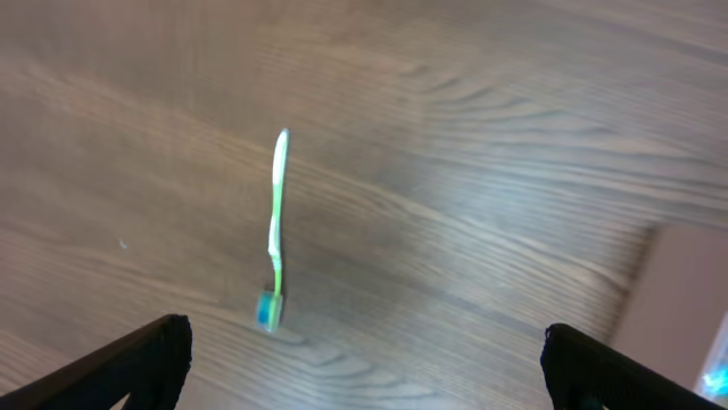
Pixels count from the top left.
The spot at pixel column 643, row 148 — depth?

approximately 32.4 cm

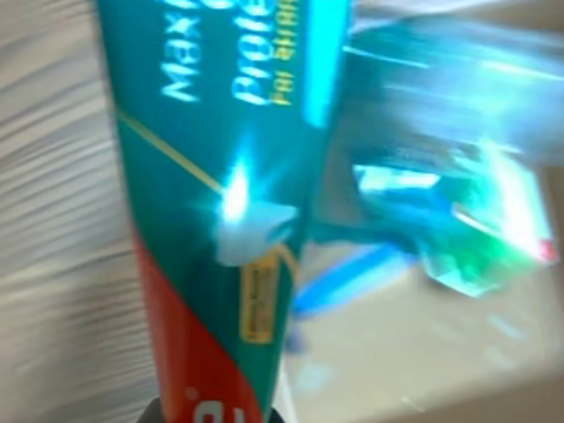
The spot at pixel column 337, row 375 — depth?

approximately 29.9 cm

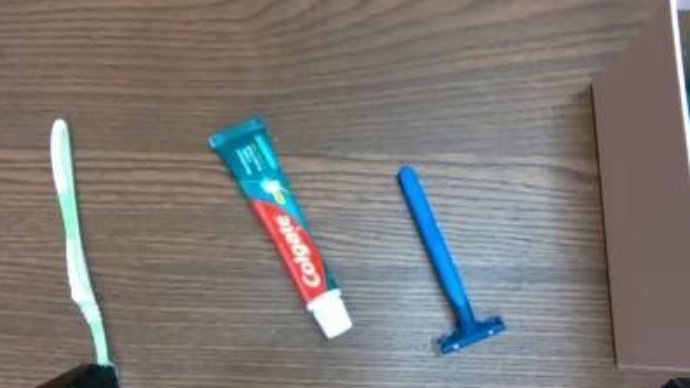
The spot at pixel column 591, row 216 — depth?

approximately 34.7 cm

